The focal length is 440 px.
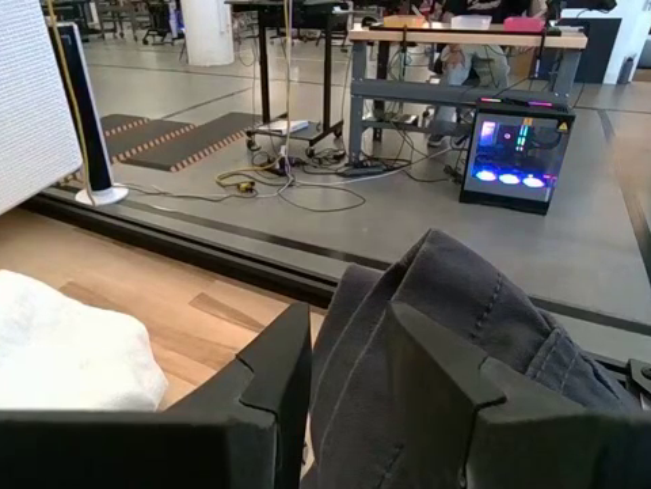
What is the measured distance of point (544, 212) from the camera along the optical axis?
264.0cm

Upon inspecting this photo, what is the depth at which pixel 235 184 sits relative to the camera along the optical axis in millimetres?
2827

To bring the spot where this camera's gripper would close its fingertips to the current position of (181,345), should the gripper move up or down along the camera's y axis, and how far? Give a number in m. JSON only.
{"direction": "down", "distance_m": 0.058}

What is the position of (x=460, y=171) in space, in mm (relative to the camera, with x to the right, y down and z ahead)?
(936, -505, 3102)

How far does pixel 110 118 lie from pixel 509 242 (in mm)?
3399

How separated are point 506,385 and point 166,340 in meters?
0.31

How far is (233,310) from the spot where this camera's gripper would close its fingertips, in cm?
26.8

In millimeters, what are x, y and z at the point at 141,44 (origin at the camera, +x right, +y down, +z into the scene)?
(-2506, -2726, 5817)

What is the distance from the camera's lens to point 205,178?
287.0 cm

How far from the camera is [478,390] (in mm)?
64

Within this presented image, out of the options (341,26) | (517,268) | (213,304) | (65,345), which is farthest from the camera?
(341,26)

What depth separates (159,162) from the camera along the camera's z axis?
306.8 cm

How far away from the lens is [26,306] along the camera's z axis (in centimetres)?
23.7

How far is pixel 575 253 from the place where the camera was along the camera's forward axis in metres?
2.25

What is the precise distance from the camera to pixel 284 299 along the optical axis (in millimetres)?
374

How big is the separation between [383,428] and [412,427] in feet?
0.22

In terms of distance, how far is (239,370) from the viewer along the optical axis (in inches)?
2.76

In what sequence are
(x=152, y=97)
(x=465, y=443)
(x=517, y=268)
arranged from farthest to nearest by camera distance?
1. (x=152, y=97)
2. (x=517, y=268)
3. (x=465, y=443)

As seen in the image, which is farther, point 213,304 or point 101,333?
point 213,304

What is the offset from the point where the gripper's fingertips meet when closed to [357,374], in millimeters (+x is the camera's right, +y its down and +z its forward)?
(6, 27, 46)

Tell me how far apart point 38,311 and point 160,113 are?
411.2 centimetres

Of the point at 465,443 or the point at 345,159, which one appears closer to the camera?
the point at 465,443

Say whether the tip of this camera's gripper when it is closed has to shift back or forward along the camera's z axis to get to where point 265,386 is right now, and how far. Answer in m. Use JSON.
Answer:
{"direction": "back", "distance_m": 0.045}

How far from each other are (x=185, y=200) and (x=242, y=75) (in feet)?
9.75

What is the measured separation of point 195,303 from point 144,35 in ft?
21.97

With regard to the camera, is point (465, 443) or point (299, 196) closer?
point (465, 443)

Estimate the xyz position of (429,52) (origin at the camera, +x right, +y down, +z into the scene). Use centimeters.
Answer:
(71.4, -132.9, 306.6)
